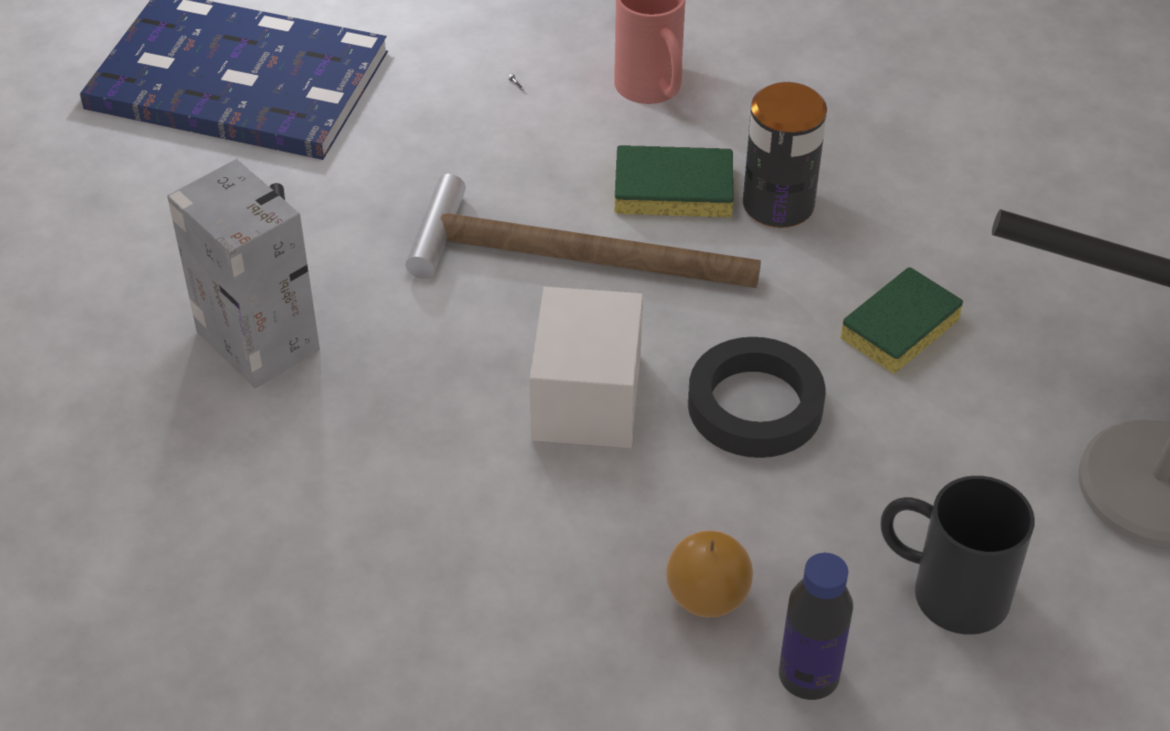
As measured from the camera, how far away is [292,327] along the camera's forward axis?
5.131 feet

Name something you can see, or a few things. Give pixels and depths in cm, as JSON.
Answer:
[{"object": "book", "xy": [237, 75], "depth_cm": 182.3}, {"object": "mug", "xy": [649, 49], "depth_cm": 177.8}]

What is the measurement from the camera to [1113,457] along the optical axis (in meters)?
1.508

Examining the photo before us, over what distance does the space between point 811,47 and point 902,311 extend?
39.2 centimetres

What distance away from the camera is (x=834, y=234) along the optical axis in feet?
5.596

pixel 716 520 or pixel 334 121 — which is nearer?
pixel 716 520

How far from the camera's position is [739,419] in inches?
60.04

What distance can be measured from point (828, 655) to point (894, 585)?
5.25 inches

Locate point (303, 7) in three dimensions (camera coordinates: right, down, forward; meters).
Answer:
(-0.288, -0.366, 1.927)

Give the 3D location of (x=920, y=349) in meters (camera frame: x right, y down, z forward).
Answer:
(0.286, -0.014, 1.603)

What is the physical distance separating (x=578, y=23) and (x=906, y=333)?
0.532 m

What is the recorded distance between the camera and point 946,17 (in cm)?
192.0

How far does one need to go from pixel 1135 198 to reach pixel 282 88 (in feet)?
2.655

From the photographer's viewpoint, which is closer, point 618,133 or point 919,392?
point 919,392

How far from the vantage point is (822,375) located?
1558 millimetres

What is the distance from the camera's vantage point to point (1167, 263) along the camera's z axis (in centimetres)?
151.2

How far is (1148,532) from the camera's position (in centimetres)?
146.0
